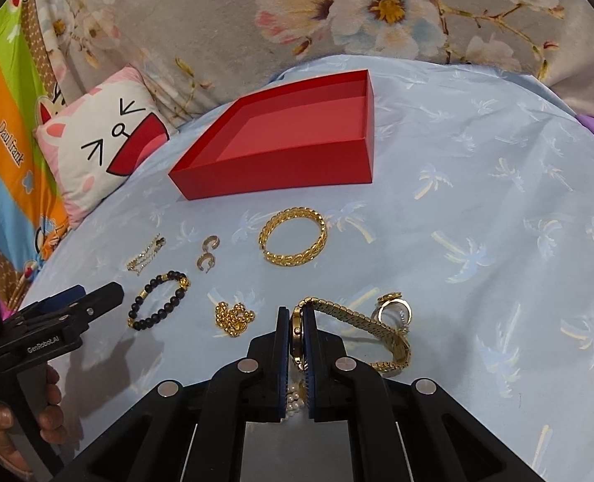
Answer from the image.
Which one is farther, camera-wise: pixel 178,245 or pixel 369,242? pixel 178,245
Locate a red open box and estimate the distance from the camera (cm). 278,172, 25.0 cm
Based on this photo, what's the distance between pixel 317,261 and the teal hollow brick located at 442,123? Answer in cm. not visible
